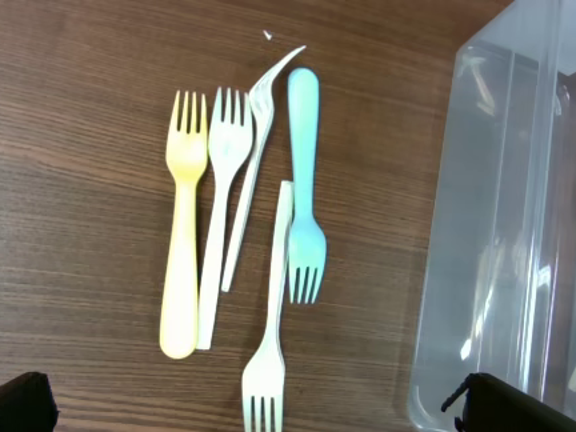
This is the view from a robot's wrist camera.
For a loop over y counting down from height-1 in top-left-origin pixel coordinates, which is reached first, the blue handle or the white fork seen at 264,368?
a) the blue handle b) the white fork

b)

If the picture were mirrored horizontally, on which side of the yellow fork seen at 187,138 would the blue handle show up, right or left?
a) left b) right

a)

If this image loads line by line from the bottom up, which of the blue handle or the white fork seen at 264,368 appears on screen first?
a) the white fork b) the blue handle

a)

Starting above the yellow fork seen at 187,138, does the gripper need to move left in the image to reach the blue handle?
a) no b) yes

a)

